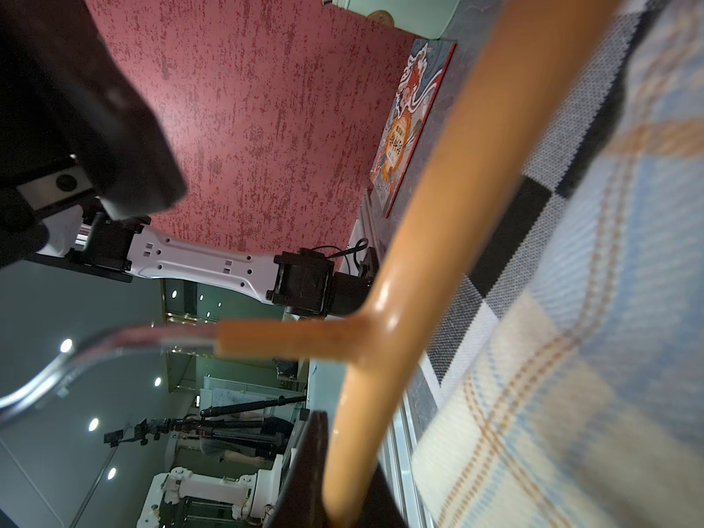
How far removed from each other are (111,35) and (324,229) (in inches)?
21.15

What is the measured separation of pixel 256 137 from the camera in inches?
24.31

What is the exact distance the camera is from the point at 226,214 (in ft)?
2.337

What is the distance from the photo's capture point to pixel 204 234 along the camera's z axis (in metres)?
0.741

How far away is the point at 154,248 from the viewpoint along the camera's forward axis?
1.191ft

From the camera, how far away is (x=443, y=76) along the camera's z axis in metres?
0.376

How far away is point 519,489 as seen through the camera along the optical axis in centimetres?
9.1

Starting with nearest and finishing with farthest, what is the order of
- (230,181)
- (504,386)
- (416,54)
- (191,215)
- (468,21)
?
(504,386) < (468,21) < (416,54) < (230,181) < (191,215)

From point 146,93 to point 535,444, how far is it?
75.4 cm

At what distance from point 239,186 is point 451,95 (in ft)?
1.644

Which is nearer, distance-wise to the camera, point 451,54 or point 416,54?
point 451,54

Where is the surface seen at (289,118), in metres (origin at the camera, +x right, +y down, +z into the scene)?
(-0.131, -0.280, 0.599)

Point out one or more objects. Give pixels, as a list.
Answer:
- metal hook [30,393]

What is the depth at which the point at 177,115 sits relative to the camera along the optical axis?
58.3 centimetres

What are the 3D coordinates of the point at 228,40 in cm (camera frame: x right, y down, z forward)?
(-22.7, -38.1, 52.1)

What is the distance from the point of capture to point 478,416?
0.348ft

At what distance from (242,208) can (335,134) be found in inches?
10.98

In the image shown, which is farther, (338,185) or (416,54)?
(338,185)
